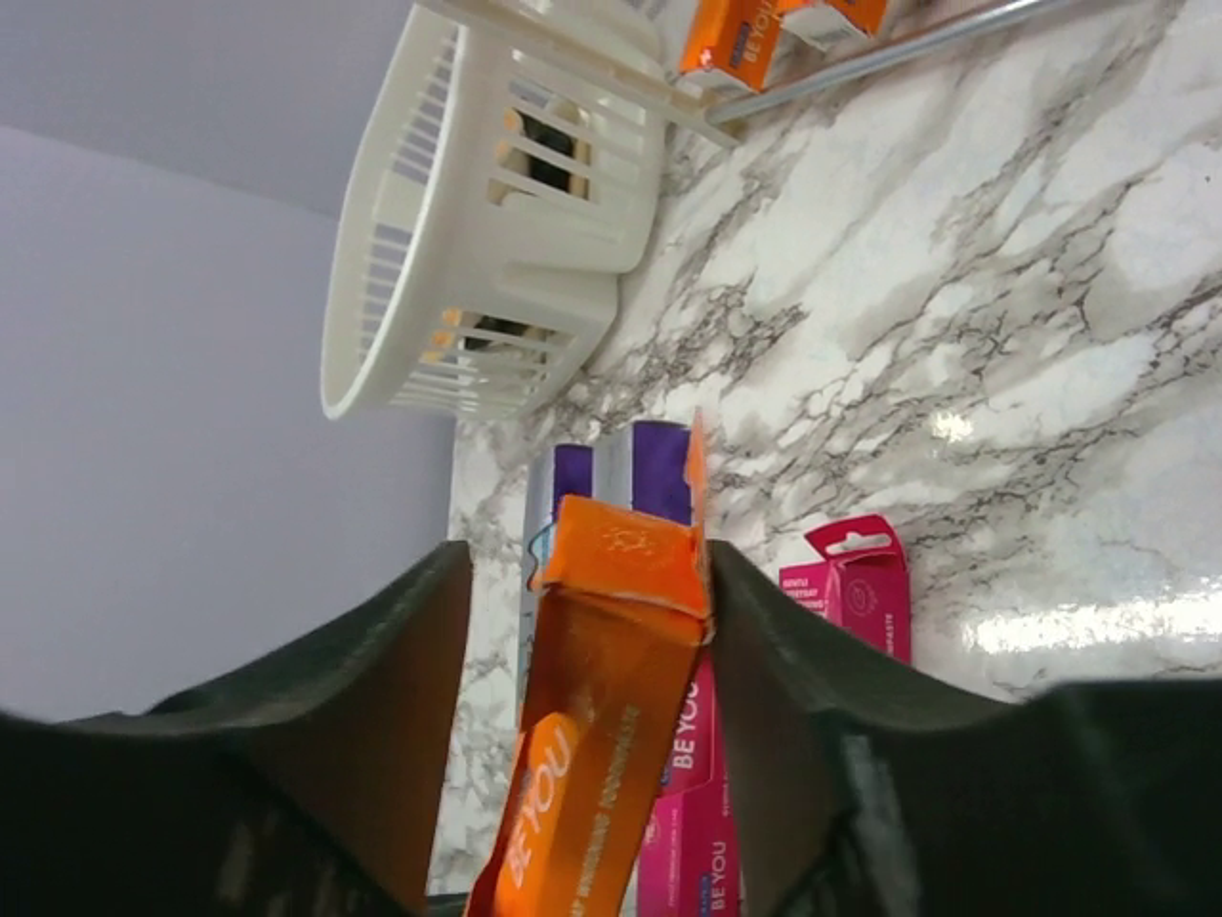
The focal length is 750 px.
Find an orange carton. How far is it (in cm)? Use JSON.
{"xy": [732, 39], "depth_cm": 37.3}
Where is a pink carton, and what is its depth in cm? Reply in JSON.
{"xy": [860, 583], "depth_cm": 28.5}
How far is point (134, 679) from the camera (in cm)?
67.3
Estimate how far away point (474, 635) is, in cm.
69.8
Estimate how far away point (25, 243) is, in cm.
72.6
